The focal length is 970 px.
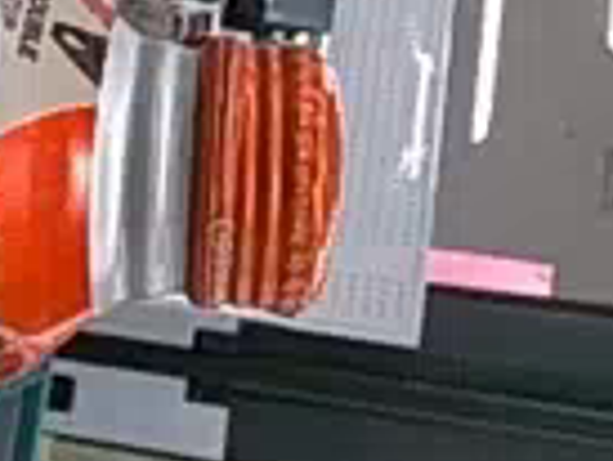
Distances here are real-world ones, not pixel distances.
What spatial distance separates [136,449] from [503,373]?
100.8 centimetres

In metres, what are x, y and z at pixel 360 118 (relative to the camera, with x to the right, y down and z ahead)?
(0.081, -0.184, 1.610)

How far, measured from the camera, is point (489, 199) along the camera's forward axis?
20.386 ft

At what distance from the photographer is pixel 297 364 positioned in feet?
4.982

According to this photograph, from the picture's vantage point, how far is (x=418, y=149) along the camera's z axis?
5.290ft

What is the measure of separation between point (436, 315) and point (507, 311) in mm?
124

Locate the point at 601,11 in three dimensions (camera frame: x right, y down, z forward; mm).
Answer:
(1390, -1067, 4891)

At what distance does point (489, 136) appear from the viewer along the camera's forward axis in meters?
6.453

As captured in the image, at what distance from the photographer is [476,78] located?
6.748 meters

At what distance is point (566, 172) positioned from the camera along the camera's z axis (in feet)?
16.325

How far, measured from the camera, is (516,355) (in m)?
1.604

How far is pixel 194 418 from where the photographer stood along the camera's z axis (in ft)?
7.418

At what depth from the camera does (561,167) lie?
5.082 metres

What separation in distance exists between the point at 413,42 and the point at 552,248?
11.506 feet

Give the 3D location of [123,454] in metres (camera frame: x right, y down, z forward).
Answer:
(-0.427, 0.512, 2.244)
